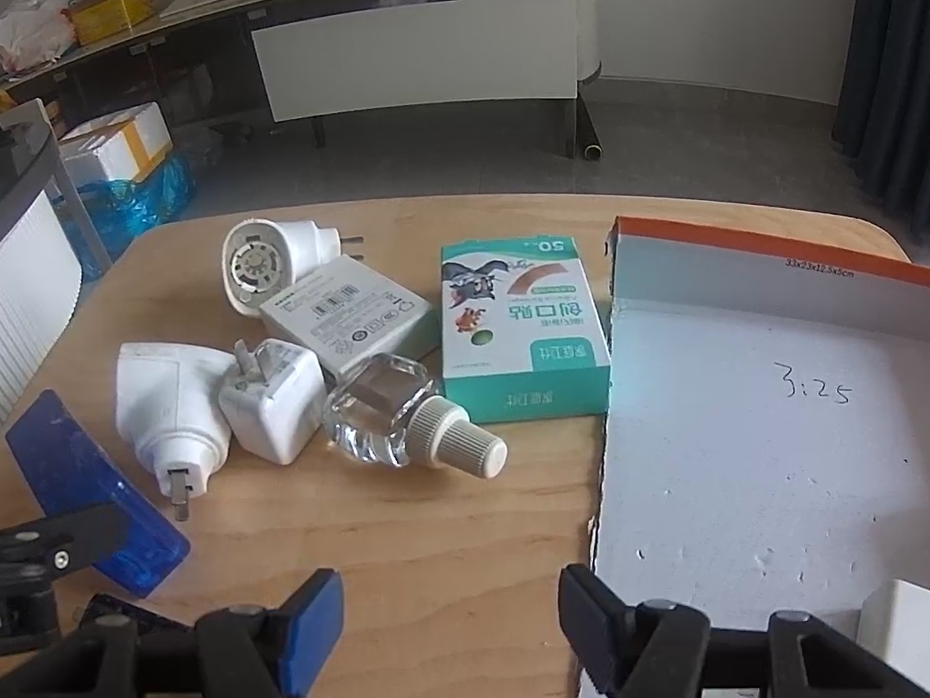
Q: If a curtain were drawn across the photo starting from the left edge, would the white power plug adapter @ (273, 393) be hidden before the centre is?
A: Yes
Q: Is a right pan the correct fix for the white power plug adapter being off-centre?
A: No
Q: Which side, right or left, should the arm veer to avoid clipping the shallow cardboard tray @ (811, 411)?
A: Left
